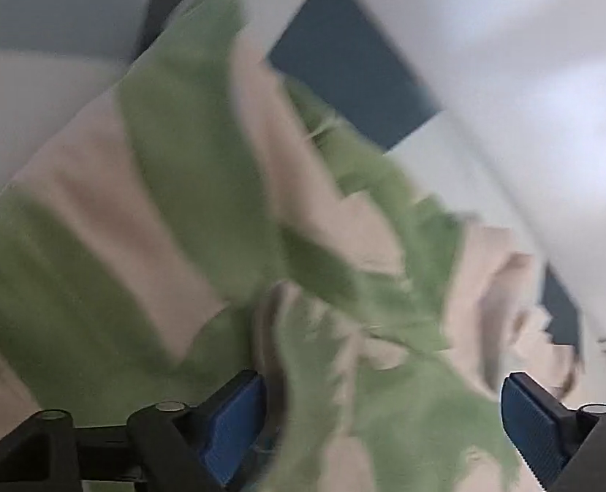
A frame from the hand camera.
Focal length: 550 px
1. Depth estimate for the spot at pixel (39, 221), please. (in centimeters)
13.4
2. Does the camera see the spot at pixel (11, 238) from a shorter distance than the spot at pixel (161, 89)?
Yes
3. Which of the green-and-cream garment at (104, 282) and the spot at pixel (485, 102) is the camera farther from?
spot at pixel (485, 102)
